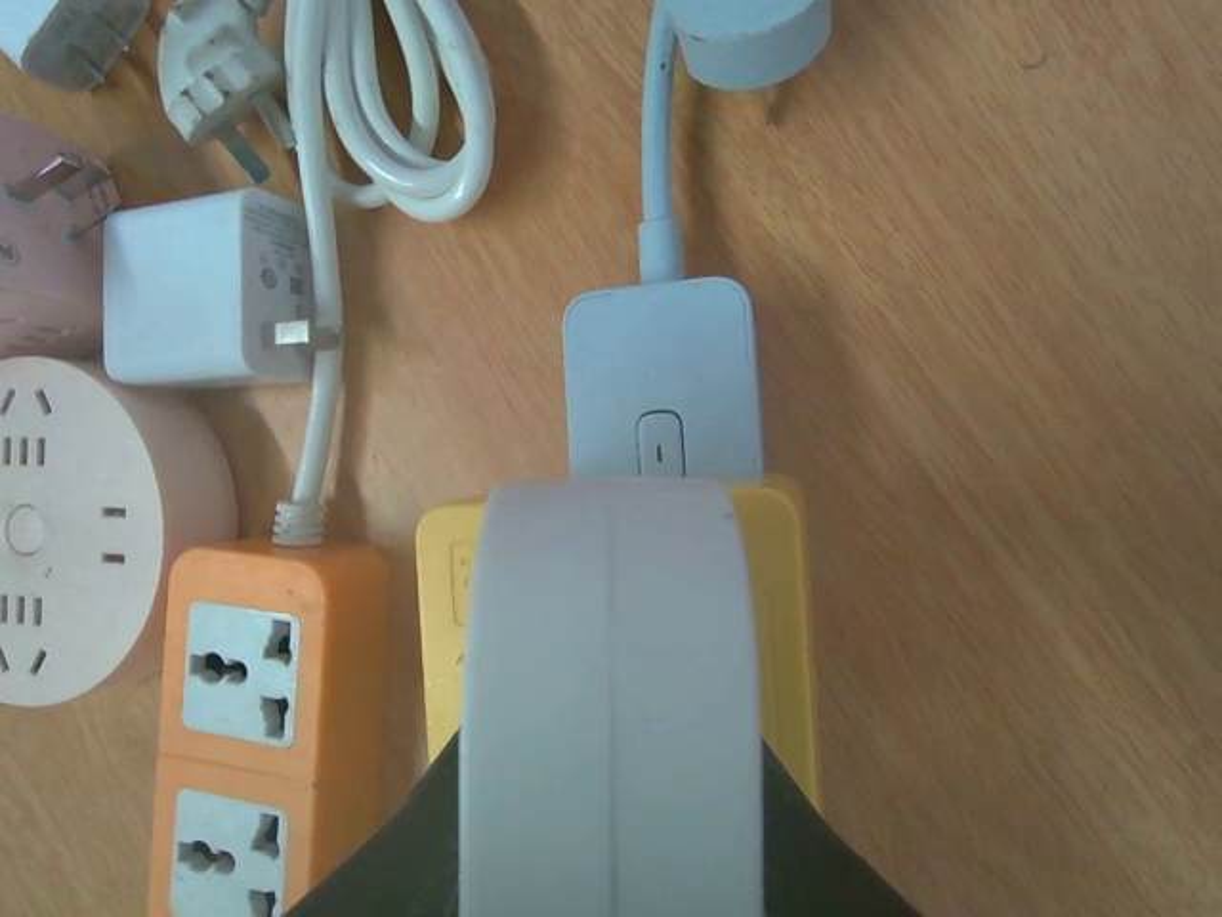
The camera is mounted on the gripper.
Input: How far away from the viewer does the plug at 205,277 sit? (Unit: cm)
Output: roughly 19.4 cm
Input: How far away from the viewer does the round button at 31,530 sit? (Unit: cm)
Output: roughly 21.2 cm
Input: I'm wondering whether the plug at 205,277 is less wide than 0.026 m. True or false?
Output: false
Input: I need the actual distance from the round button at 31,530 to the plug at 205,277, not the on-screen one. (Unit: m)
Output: roughly 0.091 m
